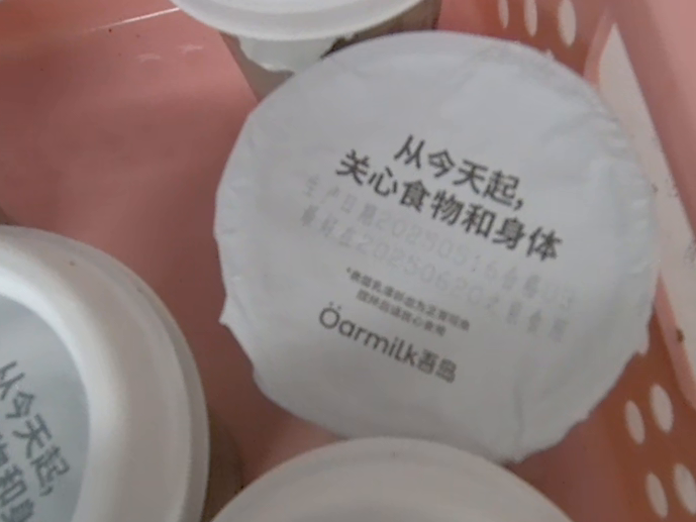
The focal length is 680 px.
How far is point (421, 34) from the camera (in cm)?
12.0
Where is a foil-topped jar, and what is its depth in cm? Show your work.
Location: (431, 239)
Opposite edges: (215, 205), (658, 276)
Span in pixels = √((658 - 215)² + (276 - 205)²) = 449 px
True span ≈ 7.2 cm
Distance = focal length · true span / span in pixels = 680 · 7.2 / 449 = 10.9 cm
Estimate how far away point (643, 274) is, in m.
0.11
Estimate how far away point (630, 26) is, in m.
0.12
